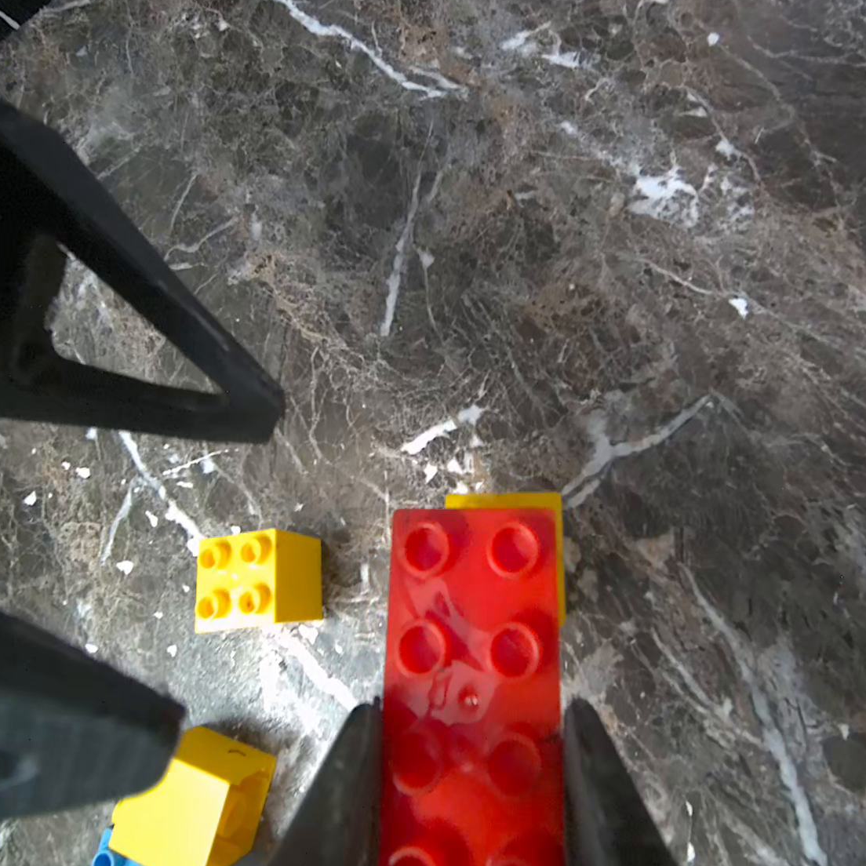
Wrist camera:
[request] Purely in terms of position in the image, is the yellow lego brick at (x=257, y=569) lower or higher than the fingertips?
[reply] higher
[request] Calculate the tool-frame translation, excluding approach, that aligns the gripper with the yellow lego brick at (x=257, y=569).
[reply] left: 76 millimeters / down: 41 millimeters
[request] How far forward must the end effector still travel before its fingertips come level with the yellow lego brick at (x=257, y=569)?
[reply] 87 millimeters
